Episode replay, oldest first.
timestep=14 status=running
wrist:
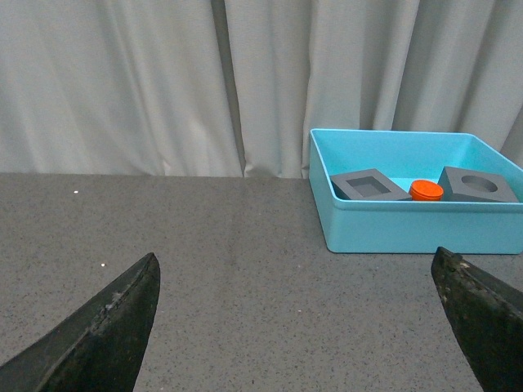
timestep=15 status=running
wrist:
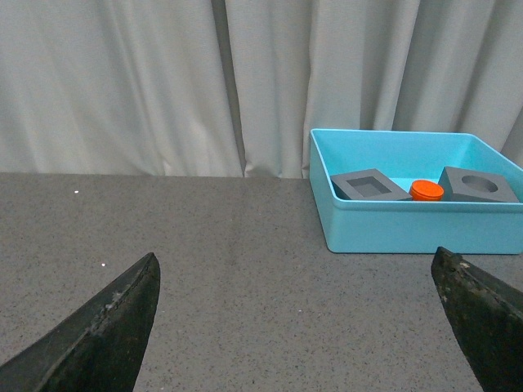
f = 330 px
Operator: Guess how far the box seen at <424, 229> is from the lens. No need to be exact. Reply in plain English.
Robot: From the look of it, the box seen at <424, 229> is 45 cm from the camera.
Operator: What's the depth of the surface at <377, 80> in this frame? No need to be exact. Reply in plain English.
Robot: The z-distance from the camera to the surface at <377, 80> is 58 cm.
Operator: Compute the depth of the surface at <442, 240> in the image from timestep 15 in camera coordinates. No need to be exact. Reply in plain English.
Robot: The surface at <442, 240> in the image from timestep 15 has a depth from the camera of 47 cm.
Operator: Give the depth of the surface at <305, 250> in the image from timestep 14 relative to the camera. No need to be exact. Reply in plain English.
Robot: The image puts the surface at <305, 250> in the image from timestep 14 at a depth of 49 cm.
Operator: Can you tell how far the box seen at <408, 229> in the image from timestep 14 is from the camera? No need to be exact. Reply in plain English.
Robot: Along the camera's viewing axis, the box seen at <408, 229> in the image from timestep 14 is 45 cm out.
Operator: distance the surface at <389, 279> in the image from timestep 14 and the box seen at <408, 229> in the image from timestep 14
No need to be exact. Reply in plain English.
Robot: The surface at <389, 279> in the image from timestep 14 and the box seen at <408, 229> in the image from timestep 14 sit about 7 cm from each other.
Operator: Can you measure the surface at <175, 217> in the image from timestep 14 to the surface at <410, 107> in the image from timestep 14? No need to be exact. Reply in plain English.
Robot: The surface at <175, 217> in the image from timestep 14 and the surface at <410, 107> in the image from timestep 14 sit about 48 cm from each other.
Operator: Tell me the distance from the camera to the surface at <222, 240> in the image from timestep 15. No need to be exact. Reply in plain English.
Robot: From the lens, the surface at <222, 240> in the image from timestep 15 is about 50 cm away.
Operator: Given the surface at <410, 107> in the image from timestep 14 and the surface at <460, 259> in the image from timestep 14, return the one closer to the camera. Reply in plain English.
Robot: Comparing how far the surface at <410, 107> in the image from timestep 14 and the surface at <460, 259> in the image from timestep 14 are from the camera, the nearer is the surface at <460, 259> in the image from timestep 14.
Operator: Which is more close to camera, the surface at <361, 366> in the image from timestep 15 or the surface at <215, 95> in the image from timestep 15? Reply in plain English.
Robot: Of the surface at <361, 366> in the image from timestep 15 and the surface at <215, 95> in the image from timestep 15, the shallower in depth is the surface at <361, 366> in the image from timestep 15.
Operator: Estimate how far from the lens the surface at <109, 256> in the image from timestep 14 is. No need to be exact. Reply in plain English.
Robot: The z-distance from the camera to the surface at <109, 256> in the image from timestep 14 is 47 cm.
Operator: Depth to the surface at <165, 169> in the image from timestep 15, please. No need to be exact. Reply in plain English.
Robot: The depth of the surface at <165, 169> in the image from timestep 15 is 66 cm.
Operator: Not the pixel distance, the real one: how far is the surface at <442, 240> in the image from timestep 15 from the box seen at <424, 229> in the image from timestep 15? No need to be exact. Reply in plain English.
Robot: The estimated distance from the box seen at <424, 229> in the image from timestep 15 to the surface at <442, 240> in the image from timestep 15 is 4 cm.
